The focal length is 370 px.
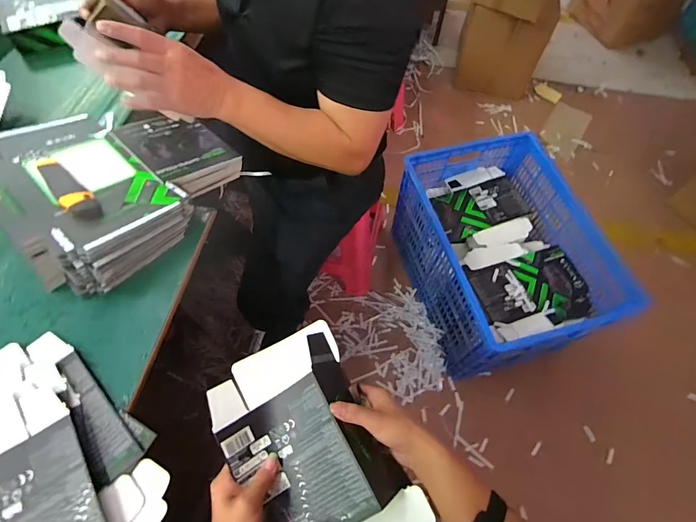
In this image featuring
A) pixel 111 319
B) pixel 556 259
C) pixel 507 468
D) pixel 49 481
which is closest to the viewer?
pixel 49 481

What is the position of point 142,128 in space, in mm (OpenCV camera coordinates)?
(-390, -251, 702)

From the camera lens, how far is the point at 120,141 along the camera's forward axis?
2.193ft

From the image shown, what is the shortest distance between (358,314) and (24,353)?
1.00m

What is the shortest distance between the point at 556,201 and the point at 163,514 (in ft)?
4.36

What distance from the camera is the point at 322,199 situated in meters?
0.86

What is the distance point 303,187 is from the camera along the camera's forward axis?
831mm

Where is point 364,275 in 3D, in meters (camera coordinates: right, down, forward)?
(0.059, 0.051, 1.312)

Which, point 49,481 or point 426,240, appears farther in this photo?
point 426,240

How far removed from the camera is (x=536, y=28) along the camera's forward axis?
1.70 meters

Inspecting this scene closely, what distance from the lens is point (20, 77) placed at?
849 mm

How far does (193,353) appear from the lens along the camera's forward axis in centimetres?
121.8

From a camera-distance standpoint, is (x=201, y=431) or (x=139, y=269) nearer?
(x=201, y=431)

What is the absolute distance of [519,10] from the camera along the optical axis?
166.5 centimetres

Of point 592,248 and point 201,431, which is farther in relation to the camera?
point 592,248

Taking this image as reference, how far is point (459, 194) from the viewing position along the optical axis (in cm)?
134.9

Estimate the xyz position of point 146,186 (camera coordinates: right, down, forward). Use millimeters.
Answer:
(-327, -121, 601)

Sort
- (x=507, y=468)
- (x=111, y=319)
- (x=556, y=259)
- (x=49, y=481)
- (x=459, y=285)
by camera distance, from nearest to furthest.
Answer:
(x=49, y=481)
(x=111, y=319)
(x=459, y=285)
(x=556, y=259)
(x=507, y=468)

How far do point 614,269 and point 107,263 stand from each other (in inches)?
50.19

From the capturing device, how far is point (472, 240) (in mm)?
1238

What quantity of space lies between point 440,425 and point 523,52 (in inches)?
68.47

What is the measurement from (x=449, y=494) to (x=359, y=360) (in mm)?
856

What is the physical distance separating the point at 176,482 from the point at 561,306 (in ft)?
3.64
